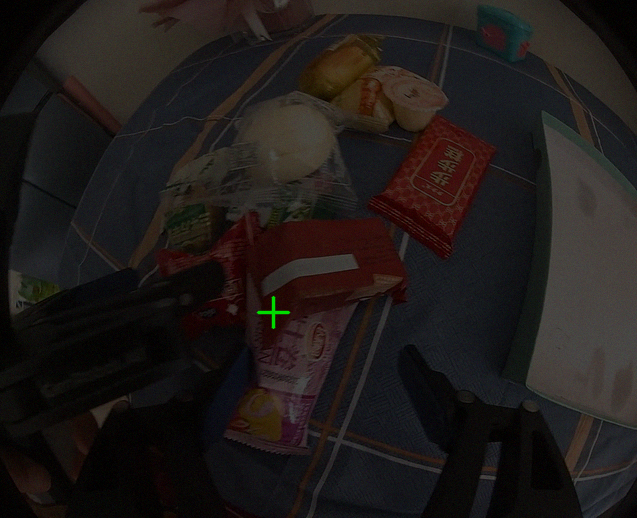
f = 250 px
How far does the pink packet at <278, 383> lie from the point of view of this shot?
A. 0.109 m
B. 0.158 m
A
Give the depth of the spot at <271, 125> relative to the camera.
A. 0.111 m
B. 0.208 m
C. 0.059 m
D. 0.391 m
A
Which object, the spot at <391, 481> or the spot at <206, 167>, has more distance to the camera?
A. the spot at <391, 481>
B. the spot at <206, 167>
B
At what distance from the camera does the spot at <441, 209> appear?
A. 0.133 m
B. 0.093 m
A
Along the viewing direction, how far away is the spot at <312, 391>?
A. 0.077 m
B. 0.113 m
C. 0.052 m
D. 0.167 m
B
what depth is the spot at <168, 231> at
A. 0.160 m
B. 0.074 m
A
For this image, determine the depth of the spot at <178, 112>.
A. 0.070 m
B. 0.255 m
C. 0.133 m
B
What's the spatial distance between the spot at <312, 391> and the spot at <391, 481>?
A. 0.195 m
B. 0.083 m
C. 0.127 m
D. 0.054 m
B
